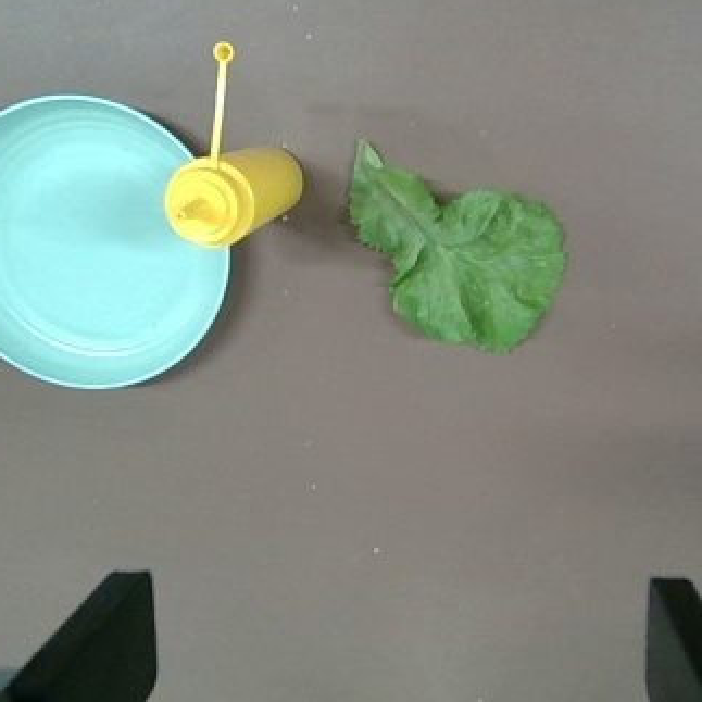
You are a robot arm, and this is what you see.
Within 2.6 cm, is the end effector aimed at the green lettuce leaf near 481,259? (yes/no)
no
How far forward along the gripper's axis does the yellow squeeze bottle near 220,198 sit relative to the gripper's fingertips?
272 mm
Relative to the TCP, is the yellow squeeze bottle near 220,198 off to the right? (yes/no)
no
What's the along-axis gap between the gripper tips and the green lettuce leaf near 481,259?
419 mm
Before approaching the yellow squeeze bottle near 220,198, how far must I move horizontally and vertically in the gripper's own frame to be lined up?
left: 110 mm, up: 75 mm
